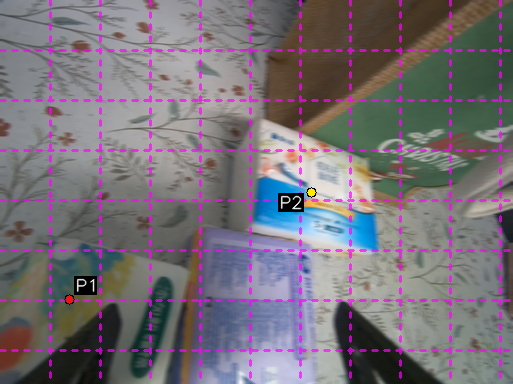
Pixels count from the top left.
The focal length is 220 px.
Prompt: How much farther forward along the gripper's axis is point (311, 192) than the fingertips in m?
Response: 0.10 m

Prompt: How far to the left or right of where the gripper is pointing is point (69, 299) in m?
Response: 0.08 m to the left

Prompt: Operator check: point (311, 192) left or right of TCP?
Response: Right

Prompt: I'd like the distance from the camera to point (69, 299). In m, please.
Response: 0.11 m

